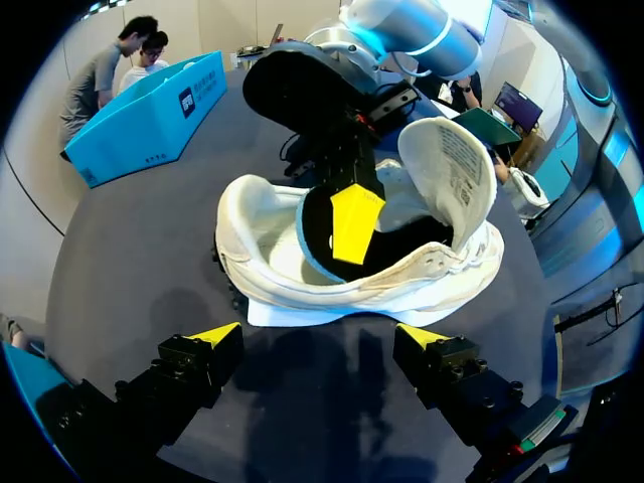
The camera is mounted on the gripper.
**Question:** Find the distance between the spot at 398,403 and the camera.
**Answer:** 14.8 centimetres

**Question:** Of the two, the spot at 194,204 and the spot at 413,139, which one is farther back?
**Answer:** the spot at 194,204

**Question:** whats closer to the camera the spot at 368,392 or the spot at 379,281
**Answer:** the spot at 379,281

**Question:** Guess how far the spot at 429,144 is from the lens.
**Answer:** 9.4 centimetres

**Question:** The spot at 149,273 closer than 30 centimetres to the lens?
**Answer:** yes

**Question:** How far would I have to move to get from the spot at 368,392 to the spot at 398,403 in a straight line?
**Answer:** 3.3 centimetres

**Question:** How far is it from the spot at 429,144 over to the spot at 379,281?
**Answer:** 7.9 centimetres

